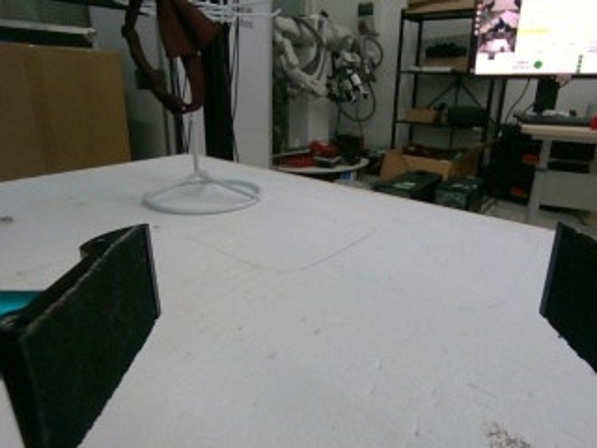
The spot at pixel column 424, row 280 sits 294 millimetres from the camera.
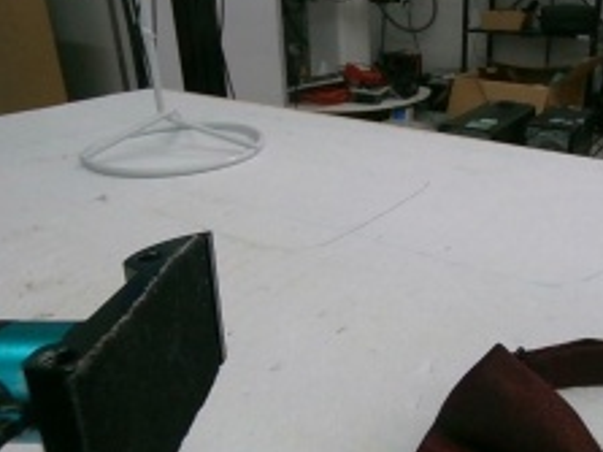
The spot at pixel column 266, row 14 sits 2684 millimetres from the camera.
